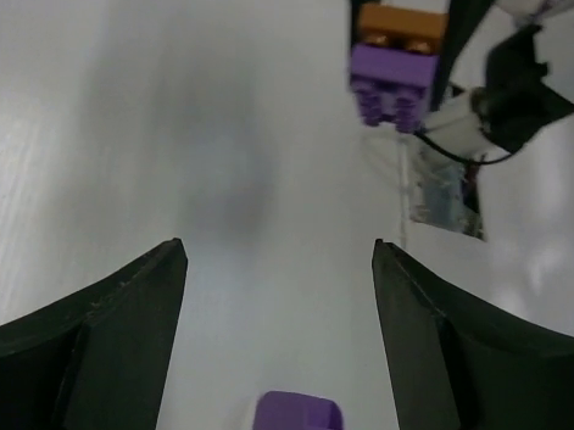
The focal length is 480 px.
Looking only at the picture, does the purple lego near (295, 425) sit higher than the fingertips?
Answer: No
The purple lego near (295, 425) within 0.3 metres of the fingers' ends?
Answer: Yes
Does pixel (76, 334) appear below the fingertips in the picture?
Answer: Yes
